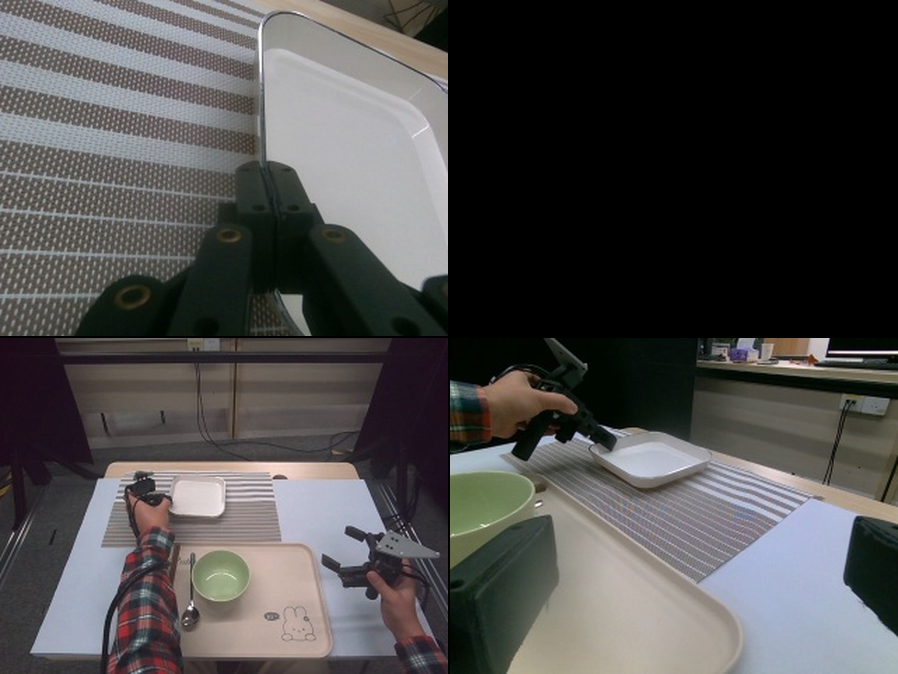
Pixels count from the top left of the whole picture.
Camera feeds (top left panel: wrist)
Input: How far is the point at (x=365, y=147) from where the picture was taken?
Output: 16.9cm
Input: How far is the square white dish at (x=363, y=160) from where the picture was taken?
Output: 16.4cm
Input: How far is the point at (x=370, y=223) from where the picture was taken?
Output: 14.5cm
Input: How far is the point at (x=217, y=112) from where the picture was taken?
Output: 14.8cm
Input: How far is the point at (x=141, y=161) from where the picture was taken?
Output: 12.4cm
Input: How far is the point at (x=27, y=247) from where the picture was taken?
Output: 9.9cm
